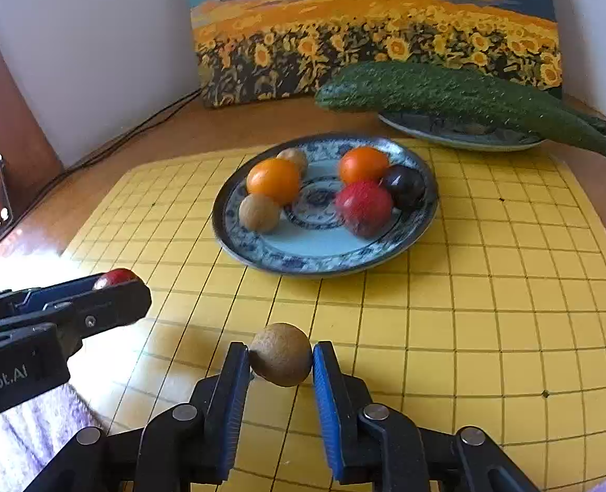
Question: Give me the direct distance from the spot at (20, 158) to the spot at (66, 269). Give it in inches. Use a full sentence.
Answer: The segment joining the spot at (20, 158) and the spot at (66, 269) has a length of 14 inches.

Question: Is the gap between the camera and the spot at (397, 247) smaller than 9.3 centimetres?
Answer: no

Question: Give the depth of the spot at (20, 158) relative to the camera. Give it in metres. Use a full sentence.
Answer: The spot at (20, 158) lies at roughly 0.38 metres from the camera.

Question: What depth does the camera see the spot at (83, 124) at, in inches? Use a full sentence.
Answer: The spot at (83, 124) is at a depth of 17 inches.

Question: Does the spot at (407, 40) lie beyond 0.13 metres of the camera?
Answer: yes

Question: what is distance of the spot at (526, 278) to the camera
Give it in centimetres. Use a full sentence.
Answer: The depth of the spot at (526, 278) is 15 centimetres.

